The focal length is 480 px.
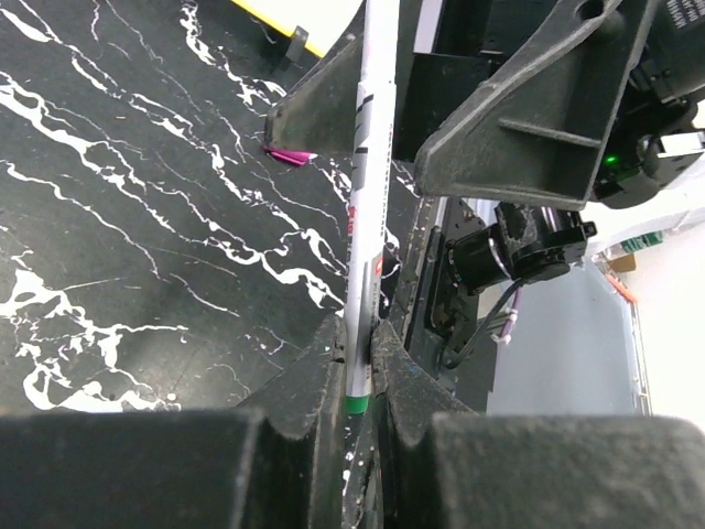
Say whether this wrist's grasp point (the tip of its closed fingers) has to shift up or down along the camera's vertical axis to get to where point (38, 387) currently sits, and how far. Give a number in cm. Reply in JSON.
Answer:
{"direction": "down", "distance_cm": 4.3}

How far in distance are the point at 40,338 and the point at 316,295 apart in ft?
0.63

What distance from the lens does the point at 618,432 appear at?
0.107 feet

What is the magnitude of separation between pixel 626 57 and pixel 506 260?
1.108ft

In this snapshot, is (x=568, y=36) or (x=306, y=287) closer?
(x=568, y=36)

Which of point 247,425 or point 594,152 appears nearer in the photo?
point 247,425

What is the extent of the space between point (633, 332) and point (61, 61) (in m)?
0.98

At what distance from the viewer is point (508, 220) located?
0.45 meters

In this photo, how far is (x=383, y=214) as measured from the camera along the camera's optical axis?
5.12 inches

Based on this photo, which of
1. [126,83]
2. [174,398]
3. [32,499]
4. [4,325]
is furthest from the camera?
[126,83]

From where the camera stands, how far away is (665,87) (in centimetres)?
22.9

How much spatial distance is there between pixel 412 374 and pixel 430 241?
1.428 ft

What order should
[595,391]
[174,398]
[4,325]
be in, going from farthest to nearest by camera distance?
1. [595,391]
2. [174,398]
3. [4,325]

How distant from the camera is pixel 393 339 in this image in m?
0.12

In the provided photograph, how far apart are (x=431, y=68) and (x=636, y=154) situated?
150 mm

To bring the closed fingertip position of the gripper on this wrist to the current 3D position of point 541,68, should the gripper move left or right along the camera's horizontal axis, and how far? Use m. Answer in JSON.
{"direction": "right", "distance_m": 0.056}

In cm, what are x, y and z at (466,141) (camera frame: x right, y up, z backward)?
(3.3, 3.5, -13.5)

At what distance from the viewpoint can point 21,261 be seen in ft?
0.84

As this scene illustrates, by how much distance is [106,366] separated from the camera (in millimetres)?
266

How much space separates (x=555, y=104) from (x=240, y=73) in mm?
327

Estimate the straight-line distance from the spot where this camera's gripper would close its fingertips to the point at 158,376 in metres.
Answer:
0.18

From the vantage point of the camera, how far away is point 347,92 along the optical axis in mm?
189

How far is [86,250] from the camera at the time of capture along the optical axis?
0.28m

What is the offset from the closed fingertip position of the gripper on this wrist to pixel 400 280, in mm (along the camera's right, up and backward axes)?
(45, 3, -319)

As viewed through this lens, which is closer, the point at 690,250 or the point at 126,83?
the point at 126,83

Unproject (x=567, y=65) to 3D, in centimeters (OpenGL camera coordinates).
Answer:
(7.3, 6.7, -15.9)

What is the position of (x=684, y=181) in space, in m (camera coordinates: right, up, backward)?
(0.277, 0.069, -0.386)
